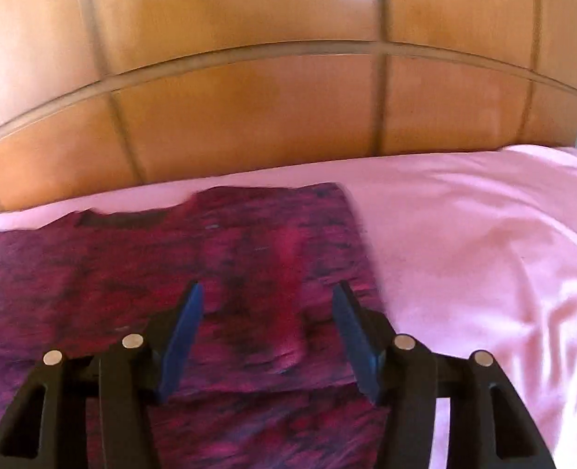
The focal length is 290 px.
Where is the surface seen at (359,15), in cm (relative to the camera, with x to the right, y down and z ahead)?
(11.1, -31.1, 31.4)

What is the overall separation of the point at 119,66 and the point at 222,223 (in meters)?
0.312

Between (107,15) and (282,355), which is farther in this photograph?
(107,15)

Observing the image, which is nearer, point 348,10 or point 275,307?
point 275,307

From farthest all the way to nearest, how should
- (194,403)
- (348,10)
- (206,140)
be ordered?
(206,140), (348,10), (194,403)

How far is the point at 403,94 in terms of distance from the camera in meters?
0.417

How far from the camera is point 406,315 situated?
0.662ft

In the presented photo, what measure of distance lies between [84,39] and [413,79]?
1.721 ft

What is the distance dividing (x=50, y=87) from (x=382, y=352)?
0.527 metres

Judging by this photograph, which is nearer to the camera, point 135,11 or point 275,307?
point 275,307

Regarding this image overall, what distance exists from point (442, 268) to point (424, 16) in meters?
0.387

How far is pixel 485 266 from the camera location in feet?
0.738

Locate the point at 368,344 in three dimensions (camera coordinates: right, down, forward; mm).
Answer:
(24, 33, 79)

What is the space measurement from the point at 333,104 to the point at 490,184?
0.895 feet

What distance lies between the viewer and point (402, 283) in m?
0.224

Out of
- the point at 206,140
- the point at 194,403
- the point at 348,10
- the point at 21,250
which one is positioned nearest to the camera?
the point at 194,403

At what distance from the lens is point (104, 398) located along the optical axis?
4.9cm

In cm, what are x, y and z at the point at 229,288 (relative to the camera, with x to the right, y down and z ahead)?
(-3.8, 3.5, 18.2)

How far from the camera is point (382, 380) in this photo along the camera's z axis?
0.223ft

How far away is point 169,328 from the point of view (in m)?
0.082

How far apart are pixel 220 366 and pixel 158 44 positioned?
0.396 m

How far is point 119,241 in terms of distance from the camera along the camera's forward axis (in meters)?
0.217

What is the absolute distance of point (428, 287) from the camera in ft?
0.715
